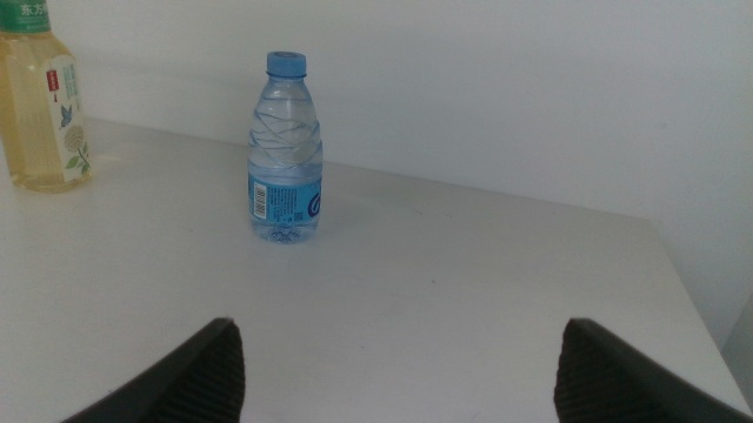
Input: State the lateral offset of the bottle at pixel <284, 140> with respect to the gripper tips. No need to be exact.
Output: Left by 8cm
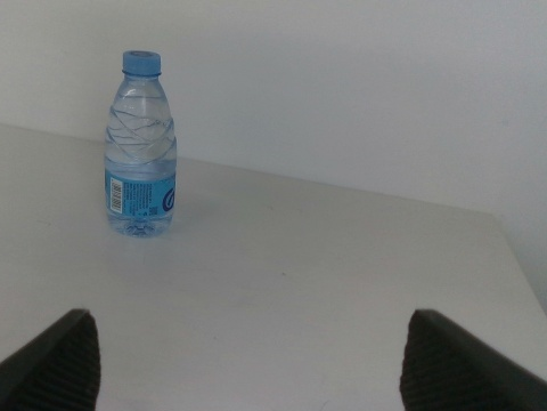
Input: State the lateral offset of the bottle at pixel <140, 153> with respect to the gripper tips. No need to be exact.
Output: Left by 8cm
